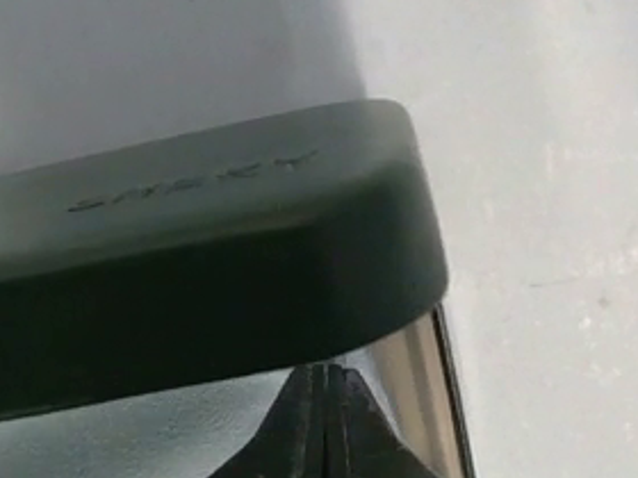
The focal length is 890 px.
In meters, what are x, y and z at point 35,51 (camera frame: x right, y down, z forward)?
(-0.049, -0.032, 0.155)

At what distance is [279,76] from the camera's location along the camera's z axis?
5.99 inches

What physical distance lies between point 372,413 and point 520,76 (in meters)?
0.063

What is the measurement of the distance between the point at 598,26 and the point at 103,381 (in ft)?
0.344

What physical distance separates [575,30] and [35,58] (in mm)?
91

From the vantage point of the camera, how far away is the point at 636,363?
154 millimetres

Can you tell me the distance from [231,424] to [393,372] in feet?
0.104

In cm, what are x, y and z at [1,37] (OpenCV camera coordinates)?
(-5.4, -3.4, 15.5)

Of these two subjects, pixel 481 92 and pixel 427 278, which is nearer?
pixel 427 278

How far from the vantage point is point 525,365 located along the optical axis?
156 millimetres

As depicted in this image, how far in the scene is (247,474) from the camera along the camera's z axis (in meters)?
0.097

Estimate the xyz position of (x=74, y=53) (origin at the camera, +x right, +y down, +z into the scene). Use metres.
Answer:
(-0.042, -0.032, 0.154)

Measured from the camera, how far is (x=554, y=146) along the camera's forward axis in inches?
5.89

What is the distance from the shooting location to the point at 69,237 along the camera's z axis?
3.17 inches

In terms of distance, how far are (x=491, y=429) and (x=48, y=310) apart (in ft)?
0.333

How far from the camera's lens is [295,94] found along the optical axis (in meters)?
0.153

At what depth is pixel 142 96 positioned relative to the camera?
0.507 feet

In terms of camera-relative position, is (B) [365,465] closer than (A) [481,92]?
Yes

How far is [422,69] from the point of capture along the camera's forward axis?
5.89 inches

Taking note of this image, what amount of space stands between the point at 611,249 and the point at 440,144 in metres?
0.034

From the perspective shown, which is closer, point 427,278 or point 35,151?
point 427,278
